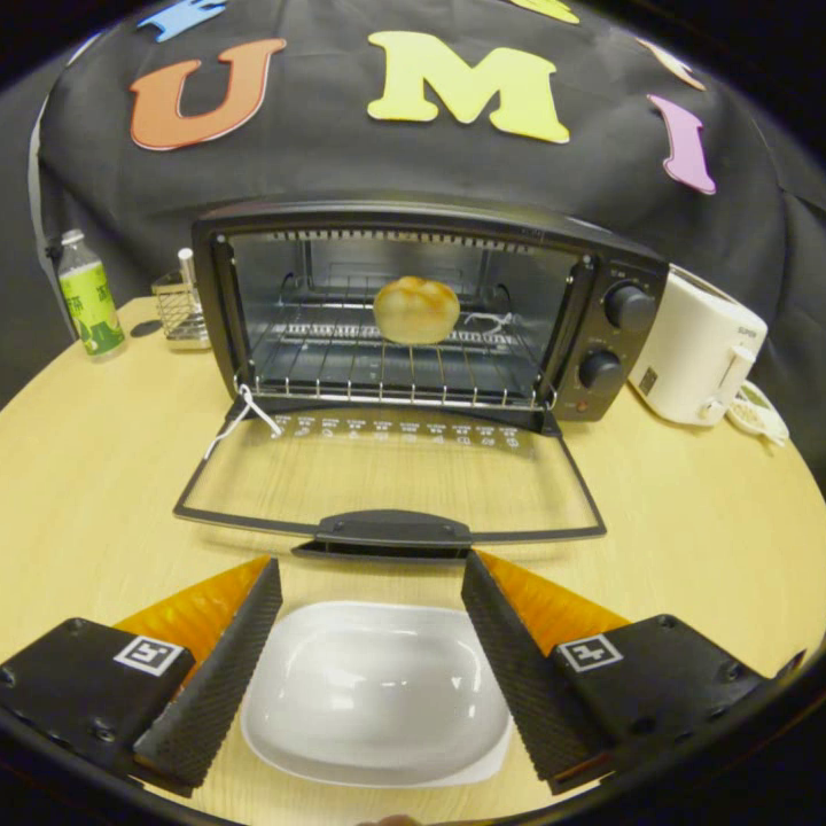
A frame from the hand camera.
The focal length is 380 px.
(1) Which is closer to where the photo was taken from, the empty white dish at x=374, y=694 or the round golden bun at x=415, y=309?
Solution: The empty white dish is nearer the lens.
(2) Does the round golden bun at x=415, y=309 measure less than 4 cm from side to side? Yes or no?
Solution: No.
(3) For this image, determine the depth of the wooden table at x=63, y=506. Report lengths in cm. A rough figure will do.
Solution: About 23 cm from the camera.
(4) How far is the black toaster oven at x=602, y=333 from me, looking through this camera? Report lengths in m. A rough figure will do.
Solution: The black toaster oven at x=602, y=333 sits about 0.23 m away.
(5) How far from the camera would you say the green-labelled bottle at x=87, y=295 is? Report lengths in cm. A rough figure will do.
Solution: 32 cm from the camera.
